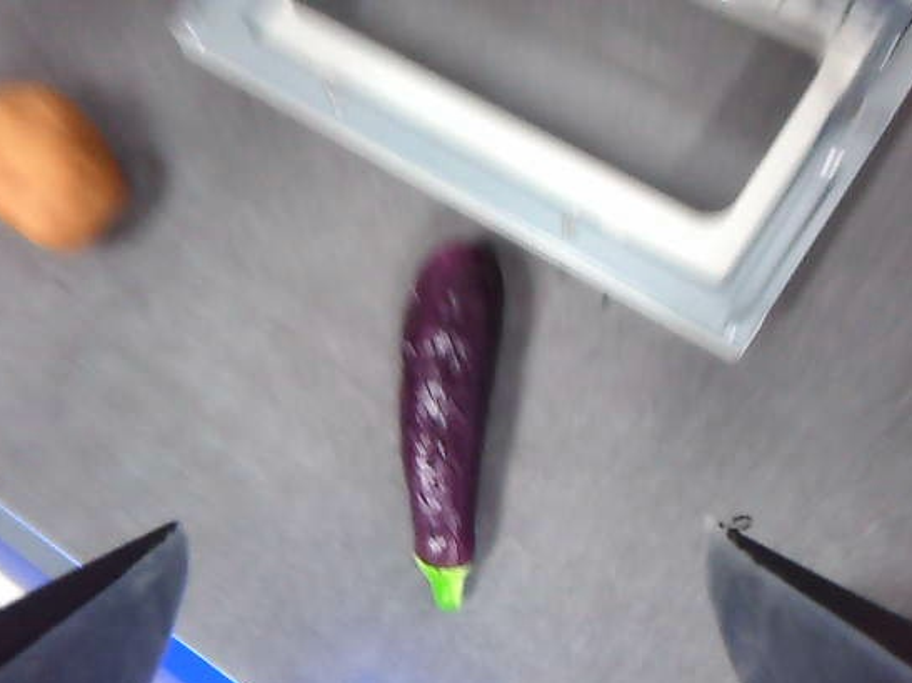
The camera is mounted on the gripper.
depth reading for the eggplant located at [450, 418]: 320 millimetres
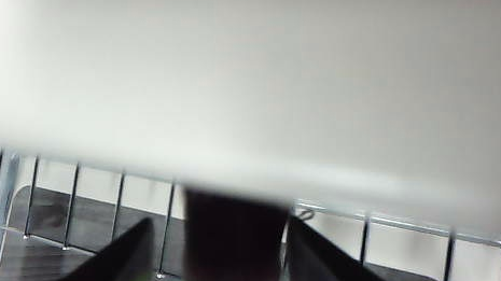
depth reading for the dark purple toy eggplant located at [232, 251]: 140 millimetres
